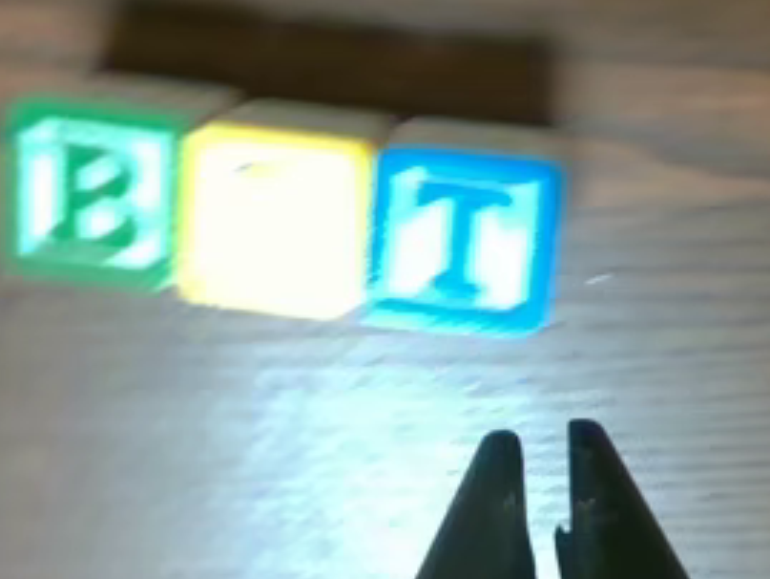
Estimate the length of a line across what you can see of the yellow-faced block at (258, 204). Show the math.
True span: about 3.1 cm
Opposite edges: (182, 194), (367, 219)
Apparent span = sqrt((367 - 182)^2 + (219 - 194)^2) = 187 px
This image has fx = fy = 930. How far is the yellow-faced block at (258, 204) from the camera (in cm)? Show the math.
Depth = focal length * true span / apparent span = 930 * 3.1 / 187 = 15.4 cm
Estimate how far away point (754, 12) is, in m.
0.175
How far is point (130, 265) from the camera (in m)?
0.155
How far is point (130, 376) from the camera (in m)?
0.192
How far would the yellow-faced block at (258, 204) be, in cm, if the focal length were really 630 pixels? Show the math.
Depth = focal length * true span / apparent span = 630 * 3.1 / 187 = 10.4 cm
